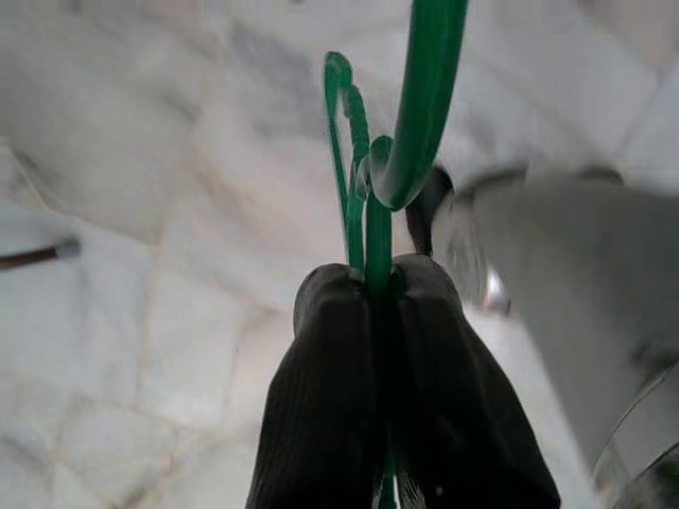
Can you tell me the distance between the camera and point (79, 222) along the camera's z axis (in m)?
0.660

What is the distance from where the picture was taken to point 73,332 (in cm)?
70.5

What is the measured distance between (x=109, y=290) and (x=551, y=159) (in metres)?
0.696

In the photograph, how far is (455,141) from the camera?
1.967 ft

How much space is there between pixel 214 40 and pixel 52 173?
319 mm

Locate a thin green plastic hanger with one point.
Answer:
[410, 126]

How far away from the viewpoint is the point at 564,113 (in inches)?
23.25

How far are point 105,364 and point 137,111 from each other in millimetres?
413

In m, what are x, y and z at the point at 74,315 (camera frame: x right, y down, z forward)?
(-0.439, 0.103, 0.698)

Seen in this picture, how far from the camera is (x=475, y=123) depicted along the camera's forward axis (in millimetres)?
594

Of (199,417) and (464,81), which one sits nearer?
(464,81)

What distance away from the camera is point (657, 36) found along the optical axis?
1.864 feet

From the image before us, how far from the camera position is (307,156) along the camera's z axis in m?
0.618

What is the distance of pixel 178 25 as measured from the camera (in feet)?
1.921

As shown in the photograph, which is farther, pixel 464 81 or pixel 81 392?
pixel 81 392

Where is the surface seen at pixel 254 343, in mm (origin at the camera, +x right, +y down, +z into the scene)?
(-143, 145, 688)

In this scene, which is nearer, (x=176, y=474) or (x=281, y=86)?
(x=281, y=86)

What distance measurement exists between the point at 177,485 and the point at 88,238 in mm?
455
